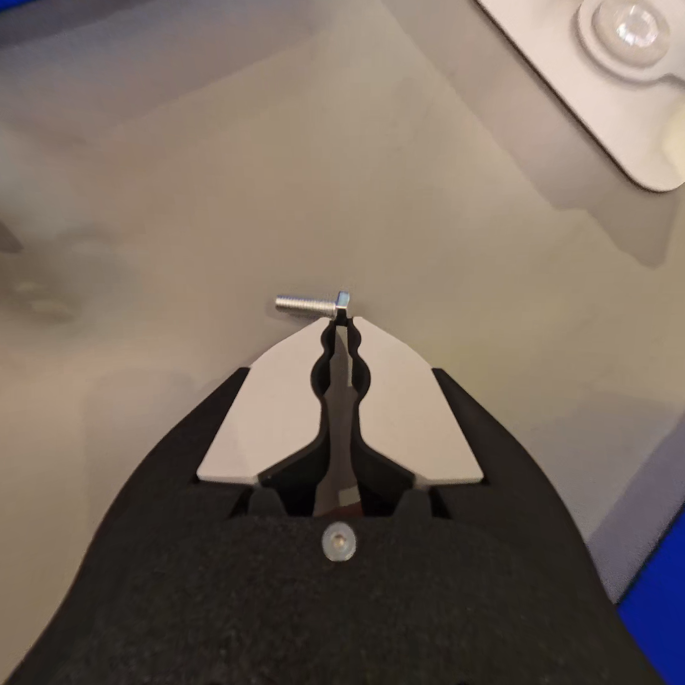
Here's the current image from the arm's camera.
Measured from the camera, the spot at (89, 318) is 146 mm away.
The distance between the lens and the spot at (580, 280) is 188 mm.
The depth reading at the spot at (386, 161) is 184 mm.
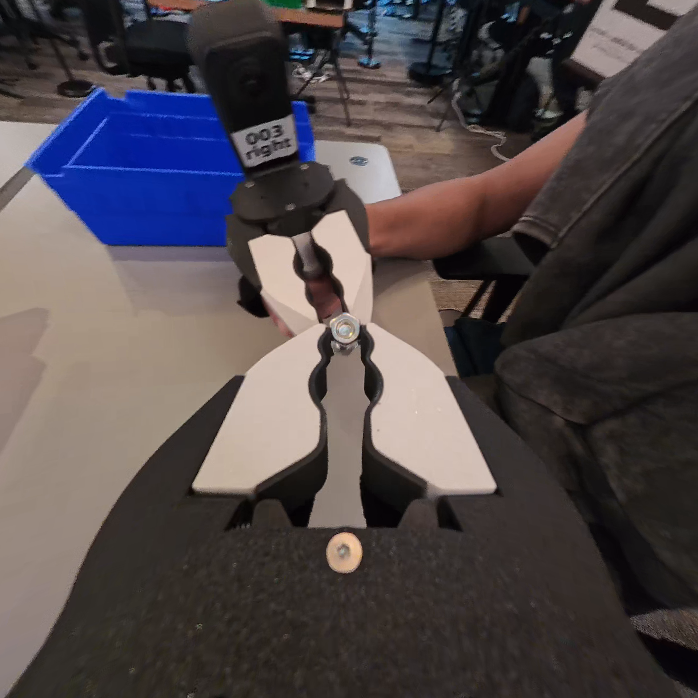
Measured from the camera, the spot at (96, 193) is 317 mm away.
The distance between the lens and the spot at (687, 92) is 229 mm.
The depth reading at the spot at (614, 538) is 255 mm.
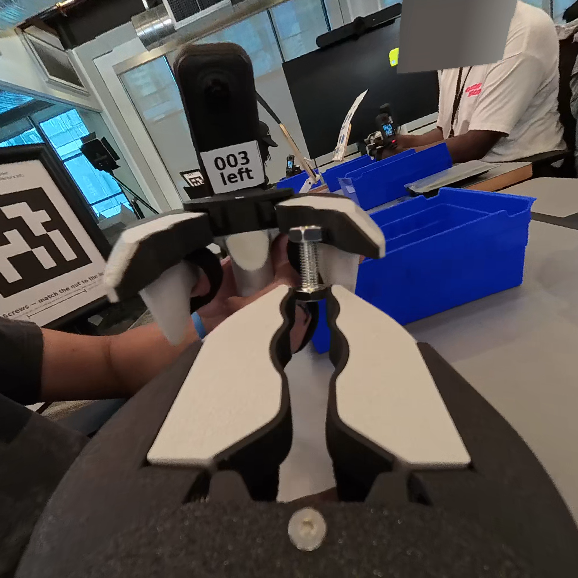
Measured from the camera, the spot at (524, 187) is 679 mm away.
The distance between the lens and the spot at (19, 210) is 589 mm.
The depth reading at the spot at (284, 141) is 4488 mm.
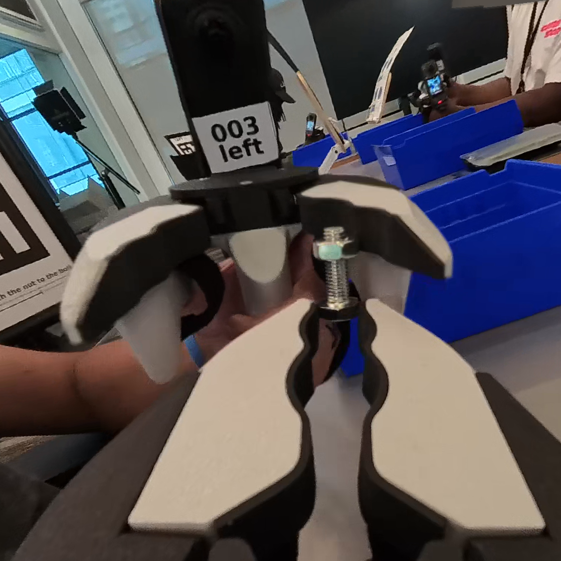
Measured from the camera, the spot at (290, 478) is 66 mm away.
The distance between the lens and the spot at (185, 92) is 210 mm.
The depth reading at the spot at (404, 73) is 3668 mm.
